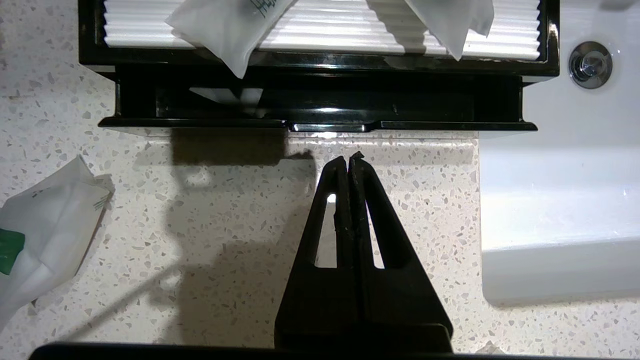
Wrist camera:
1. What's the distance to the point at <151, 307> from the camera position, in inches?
8.0 in
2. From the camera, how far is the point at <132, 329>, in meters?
0.202 m
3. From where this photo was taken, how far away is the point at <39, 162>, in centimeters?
19.5 cm
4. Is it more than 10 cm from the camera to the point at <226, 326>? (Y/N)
Y
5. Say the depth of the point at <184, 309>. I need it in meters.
0.205 m
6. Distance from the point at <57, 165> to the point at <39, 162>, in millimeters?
10 mm
